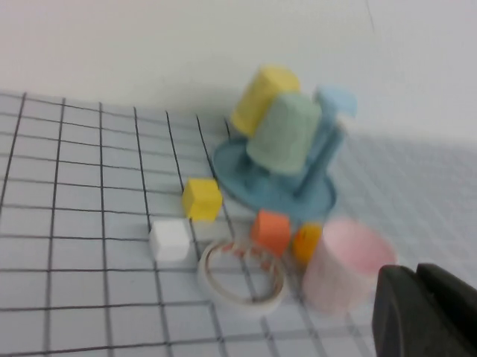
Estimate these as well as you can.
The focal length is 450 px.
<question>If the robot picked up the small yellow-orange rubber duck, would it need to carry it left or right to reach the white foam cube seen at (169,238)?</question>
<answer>left</answer>
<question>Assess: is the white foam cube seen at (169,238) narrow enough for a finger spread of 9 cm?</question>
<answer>yep</answer>
